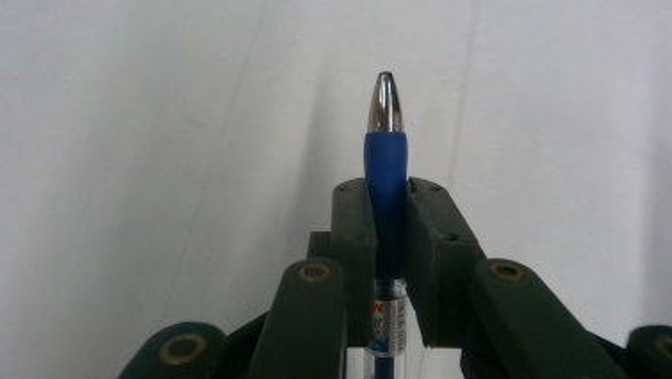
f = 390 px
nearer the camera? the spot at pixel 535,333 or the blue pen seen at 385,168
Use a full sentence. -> Of the spot at pixel 535,333 and the blue pen seen at 385,168, the camera is closer to the spot at pixel 535,333.
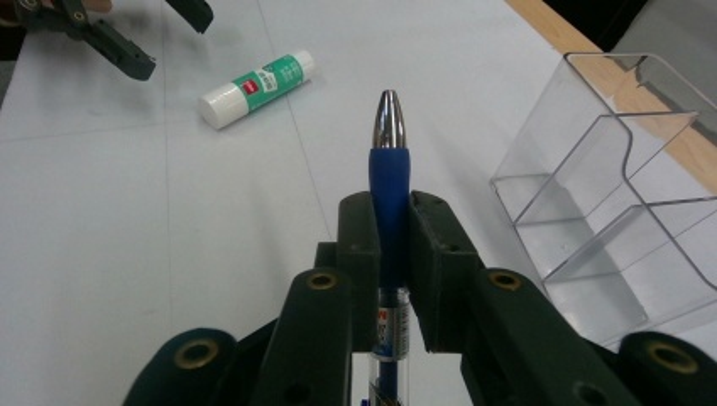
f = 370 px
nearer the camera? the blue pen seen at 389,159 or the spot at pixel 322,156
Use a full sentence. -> Of the blue pen seen at 389,159 and the spot at pixel 322,156, the camera is closer to the blue pen seen at 389,159.
